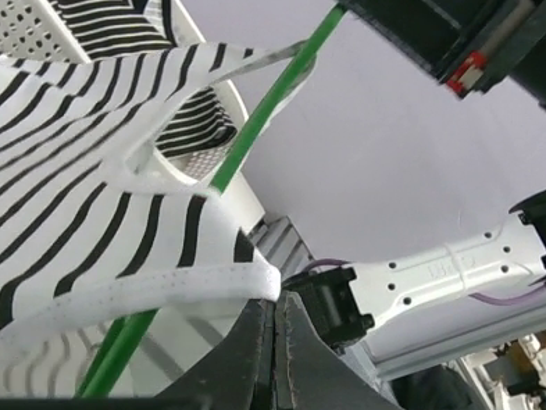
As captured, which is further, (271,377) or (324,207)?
(324,207)

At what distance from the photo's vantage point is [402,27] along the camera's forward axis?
0.894 feet

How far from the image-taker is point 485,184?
0.757 metres

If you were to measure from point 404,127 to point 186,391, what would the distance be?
713 millimetres

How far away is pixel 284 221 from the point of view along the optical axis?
32.87 inches

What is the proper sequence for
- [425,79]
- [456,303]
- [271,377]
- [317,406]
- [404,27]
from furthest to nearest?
1. [456,303]
2. [425,79]
3. [404,27]
4. [271,377]
5. [317,406]

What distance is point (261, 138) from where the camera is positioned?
81.0cm

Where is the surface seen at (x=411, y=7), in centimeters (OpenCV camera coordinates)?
(6.8, -9.6, 26.9)

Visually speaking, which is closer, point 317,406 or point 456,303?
point 317,406

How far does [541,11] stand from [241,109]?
0.442 meters

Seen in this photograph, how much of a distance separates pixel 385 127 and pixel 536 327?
1.179 ft

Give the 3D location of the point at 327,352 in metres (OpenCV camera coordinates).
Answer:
(0.010, 0.027, 0.100)

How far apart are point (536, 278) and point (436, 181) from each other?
0.289m

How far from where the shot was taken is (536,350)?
1243 millimetres

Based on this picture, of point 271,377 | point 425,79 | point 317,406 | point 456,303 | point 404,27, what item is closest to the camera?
point 317,406

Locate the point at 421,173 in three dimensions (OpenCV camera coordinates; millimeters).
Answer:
(210, -45, 773)

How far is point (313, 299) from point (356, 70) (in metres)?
0.376

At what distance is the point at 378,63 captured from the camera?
2.392ft

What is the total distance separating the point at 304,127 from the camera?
0.788 meters

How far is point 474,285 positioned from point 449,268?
2.7cm

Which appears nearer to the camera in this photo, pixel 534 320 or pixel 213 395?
pixel 213 395

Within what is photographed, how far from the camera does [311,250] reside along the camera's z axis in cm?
86.2

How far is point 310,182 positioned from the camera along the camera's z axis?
2.684ft
